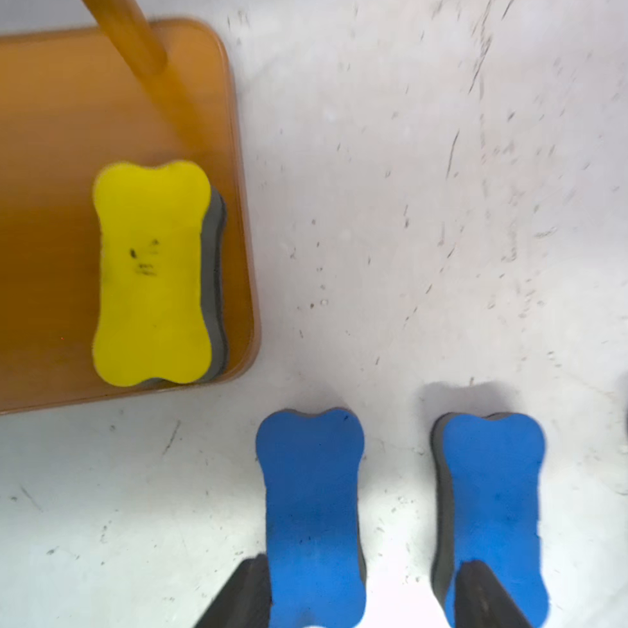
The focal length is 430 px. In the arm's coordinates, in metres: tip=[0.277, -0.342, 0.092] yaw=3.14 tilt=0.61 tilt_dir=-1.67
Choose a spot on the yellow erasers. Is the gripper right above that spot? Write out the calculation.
Yellow erasers: at (151, 272)
Going straight down, the gripper lands at: (357, 519)
Gap right in the picture ≈ -0.068 m
Gap up in the picture ≈ 0.077 m
Picture right, in the arm's axes = (cos(yaw), sin(yaw)) = (cos(3.14), sin(3.14)) = (-1.000, 0.002)
Picture up, in the arm's axes = (-sin(yaw), cos(yaw)) = (-0.002, -1.000)
Move = gap right × picture right + gap up × picture up = -0.068 × (-1.000, 0.002) + 0.077 × (-0.002, -1.000) = (0.068, -0.077) m
Target = tip + move = (0.277, -0.342) + (0.068, -0.077) = (0.345, -0.419) m
Length of the move = √(0.068² + (-0.077)²) = 0.103 m
Lined up (within 0.02 m)? 0.103 ≥ 0.02, so no
